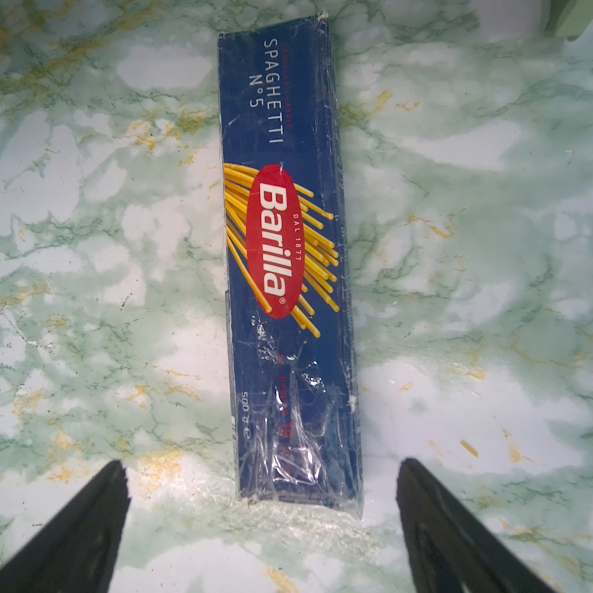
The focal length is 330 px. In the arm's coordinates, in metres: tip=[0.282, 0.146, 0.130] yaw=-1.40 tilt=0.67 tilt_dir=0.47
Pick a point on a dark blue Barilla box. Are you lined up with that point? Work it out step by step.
Dark blue Barilla box: pixel (289, 257)
Going straight down, the gripper lands at: (292, 418)
Error right in the picture ≈ 0.001 m
Error up in the picture ≈ 0.080 m
Picture right, in the arm's axes = (cos(yaw), sin(yaw)) = (cos(-1.40), sin(-1.40)) = (0.170, -0.985)
Picture up, in the arm's axes = (-sin(yaw), cos(yaw)) = (0.985, 0.170)
Move = error right × picture right + error up × picture up = 0.001 × (0.170, -0.985) + 0.080 × (0.985, 0.170) = (0.079, 0.013) m
New position = tip + move = (0.282, 0.146) + (0.079, 0.013) = (0.361, 0.159) m
Distance to move = √(0.079² + 0.013²) = 0.080 m
Lined up (within 0.02 m)? 0.080 ≥ 0.02, so no
